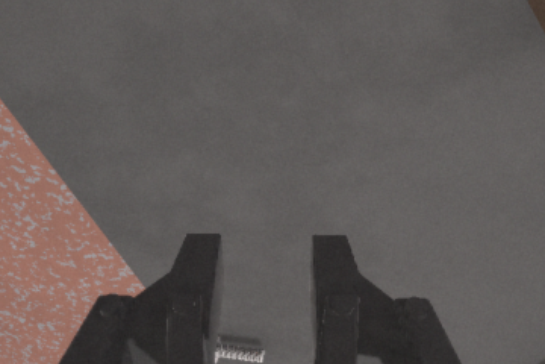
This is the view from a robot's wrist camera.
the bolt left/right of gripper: left
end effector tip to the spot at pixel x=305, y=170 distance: 17 cm
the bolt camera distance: 40 cm
